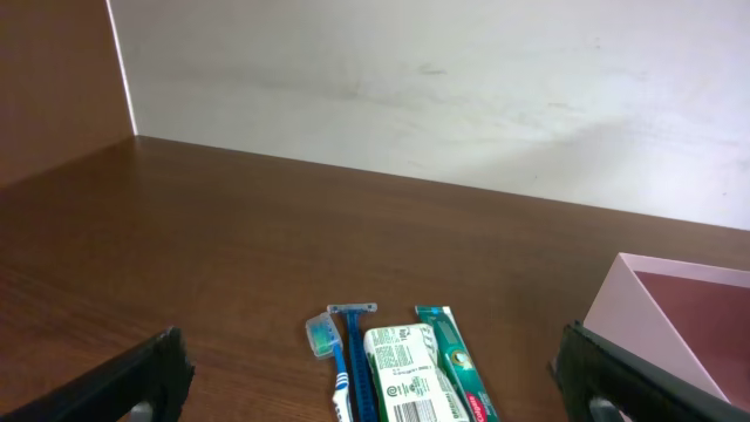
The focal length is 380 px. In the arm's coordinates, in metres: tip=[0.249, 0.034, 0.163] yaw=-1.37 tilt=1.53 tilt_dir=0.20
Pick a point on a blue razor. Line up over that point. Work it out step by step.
Blue razor: pixel (349, 310)
Going straight down, the gripper lands: below the picture
Error right in the picture ≈ -0.007 m
Error up in the picture ≈ 0.193 m
Picture right, in the arm's axes = (cos(yaw), sin(yaw)) = (cos(-1.37), sin(-1.37)) = (0.199, -0.980)
Picture up, in the arm's axes = (-sin(yaw), cos(yaw)) = (0.980, 0.199)
Move = error right × picture right + error up × picture up = -0.007 × (0.199, -0.980) + 0.193 × (0.980, 0.199) = (0.188, 0.045) m
Target = tip + move = (0.249, 0.034) + (0.188, 0.045) = (0.437, 0.079) m
Length of the move = √(0.188² + 0.045²) = 0.193 m
Lined up before the move (within 0.02 m)? 0.193 ≥ 0.02, so no
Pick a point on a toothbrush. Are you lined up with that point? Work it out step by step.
Toothbrush: pixel (324, 338)
Going straight down, the gripper lands: below the picture
Error right in the picture ≈ -0.025 m
Error up in the picture ≈ 0.157 m
Picture right, in the arm's axes = (cos(yaw), sin(yaw)) = (cos(-1.37), sin(-1.37)) = (0.199, -0.980)
Picture up, in the arm's axes = (-sin(yaw), cos(yaw)) = (0.980, 0.199)
Move = error right × picture right + error up × picture up = -0.025 × (0.199, -0.980) + 0.157 × (0.980, 0.199) = (0.149, 0.056) m
Target = tip + move = (0.249, 0.034) + (0.149, 0.056) = (0.398, 0.090) m
Length of the move = √(0.149² + 0.056²) = 0.159 m
Lined up (within 0.02 m)? 0.159 ≥ 0.02, so no
